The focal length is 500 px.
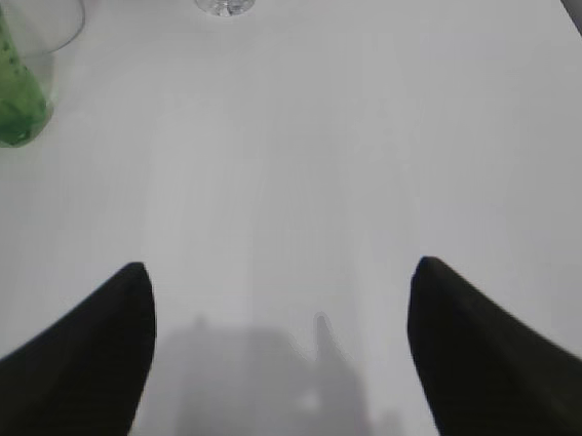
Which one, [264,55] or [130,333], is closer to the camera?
[130,333]

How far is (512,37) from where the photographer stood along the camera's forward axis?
42.9cm

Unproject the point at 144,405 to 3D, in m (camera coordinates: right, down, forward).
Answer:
(-0.072, 0.092, 0.254)

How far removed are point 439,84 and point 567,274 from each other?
0.561 ft

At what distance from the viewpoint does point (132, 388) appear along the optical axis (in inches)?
4.21

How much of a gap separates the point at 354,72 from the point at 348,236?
15.3 cm

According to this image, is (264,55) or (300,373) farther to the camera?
(264,55)

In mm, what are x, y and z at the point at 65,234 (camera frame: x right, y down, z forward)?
(-136, 10, 305)

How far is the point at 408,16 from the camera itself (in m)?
0.44

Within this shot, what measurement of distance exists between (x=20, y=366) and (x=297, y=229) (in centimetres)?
24.1

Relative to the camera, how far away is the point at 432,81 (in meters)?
0.39

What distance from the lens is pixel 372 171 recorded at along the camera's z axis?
1.120 feet

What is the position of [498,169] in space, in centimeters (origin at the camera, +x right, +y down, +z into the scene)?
(14.3, -3.3, 34.7)

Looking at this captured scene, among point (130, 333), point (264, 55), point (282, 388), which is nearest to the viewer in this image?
point (130, 333)

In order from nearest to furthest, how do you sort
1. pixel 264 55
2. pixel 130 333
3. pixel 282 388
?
pixel 130 333 < pixel 282 388 < pixel 264 55

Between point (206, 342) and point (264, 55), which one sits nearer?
point (206, 342)

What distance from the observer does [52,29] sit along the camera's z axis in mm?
383

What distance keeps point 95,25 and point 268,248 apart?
0.848 ft

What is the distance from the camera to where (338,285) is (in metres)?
0.29

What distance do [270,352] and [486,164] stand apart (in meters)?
0.20

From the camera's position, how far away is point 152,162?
33.8 cm

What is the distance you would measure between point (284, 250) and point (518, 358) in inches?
9.02

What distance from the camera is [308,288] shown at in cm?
29.2
